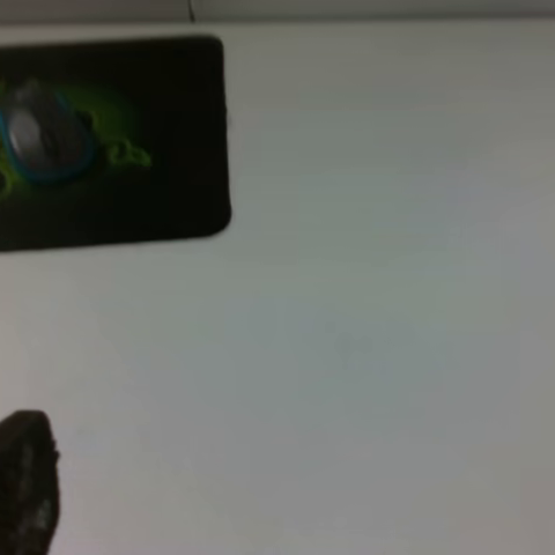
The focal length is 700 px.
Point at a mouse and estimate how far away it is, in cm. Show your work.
Pixel: (50, 147)
Edge pixels: (10, 94), (73, 178)
Size in the image = sqrt((73 - 10)^2 + (178 - 94)^2) = 105 px
True size ≈ 7.9 cm
Depth = focal length * true size / size in the image = 700 * 7.9 / 105 = 52.7 cm
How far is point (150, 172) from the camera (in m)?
0.534
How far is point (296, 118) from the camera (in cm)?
57.4
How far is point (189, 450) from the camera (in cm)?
39.6
